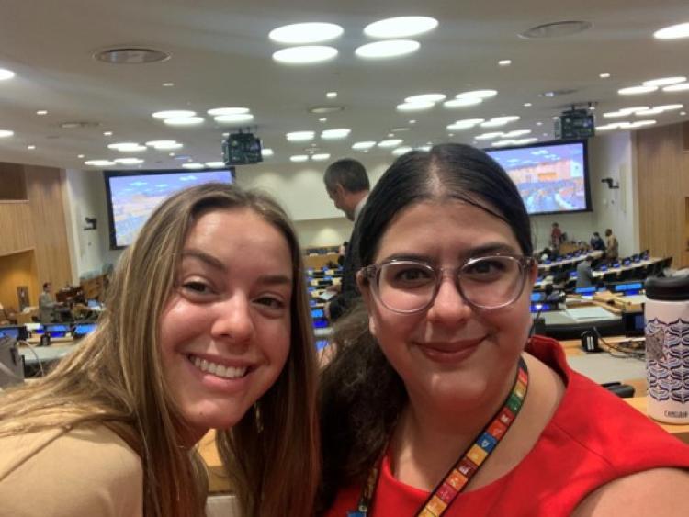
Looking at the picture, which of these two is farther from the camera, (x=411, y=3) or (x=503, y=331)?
(x=411, y=3)

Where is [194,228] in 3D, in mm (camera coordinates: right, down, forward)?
(-303, -61, 1280)

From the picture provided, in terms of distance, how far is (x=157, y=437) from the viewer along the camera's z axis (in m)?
1.15

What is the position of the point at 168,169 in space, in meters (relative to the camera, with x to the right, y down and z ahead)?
(-5.57, -2.82, 20.08)

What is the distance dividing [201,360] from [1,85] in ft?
19.7

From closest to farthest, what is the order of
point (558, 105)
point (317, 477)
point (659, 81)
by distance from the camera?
1. point (317, 477)
2. point (659, 81)
3. point (558, 105)

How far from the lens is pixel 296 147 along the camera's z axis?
15305 mm

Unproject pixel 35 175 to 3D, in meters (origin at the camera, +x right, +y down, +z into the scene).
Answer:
(-7.89, -2.11, 16.19)

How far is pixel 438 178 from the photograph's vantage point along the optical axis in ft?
3.86

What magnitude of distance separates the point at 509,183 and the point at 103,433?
842 millimetres

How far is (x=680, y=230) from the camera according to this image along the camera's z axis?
17.7 m

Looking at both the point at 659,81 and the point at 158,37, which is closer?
the point at 158,37

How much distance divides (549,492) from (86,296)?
1855 centimetres

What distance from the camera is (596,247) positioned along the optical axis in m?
19.2

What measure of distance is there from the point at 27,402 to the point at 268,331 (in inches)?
17.9

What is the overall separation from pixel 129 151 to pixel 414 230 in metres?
13.3

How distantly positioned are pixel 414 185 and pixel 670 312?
2.32 ft

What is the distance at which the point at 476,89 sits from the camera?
27.1 ft

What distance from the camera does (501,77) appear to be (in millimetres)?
7477

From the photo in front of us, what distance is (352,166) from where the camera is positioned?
15.6ft

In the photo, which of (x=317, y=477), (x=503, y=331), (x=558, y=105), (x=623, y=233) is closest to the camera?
(x=503, y=331)

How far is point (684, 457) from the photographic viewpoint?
960 mm
